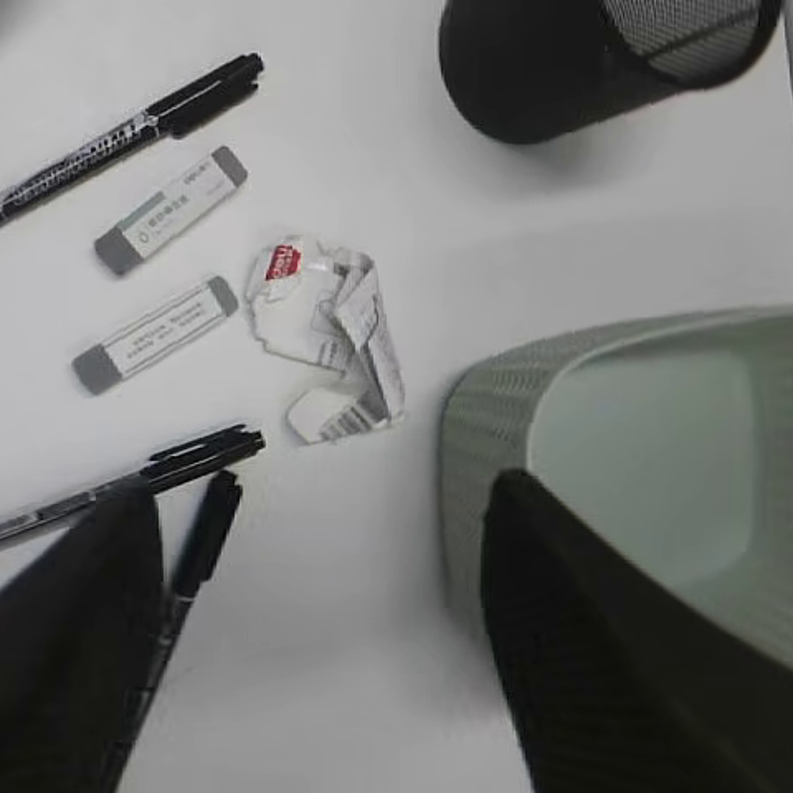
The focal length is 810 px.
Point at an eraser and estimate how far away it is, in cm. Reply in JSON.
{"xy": [177, 207], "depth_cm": 30.2}
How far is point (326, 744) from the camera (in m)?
0.347
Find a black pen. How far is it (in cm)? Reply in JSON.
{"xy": [174, 116], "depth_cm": 30.3}
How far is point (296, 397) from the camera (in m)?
0.333
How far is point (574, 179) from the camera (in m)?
0.369
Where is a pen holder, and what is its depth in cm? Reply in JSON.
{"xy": [537, 70], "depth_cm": 30.3}
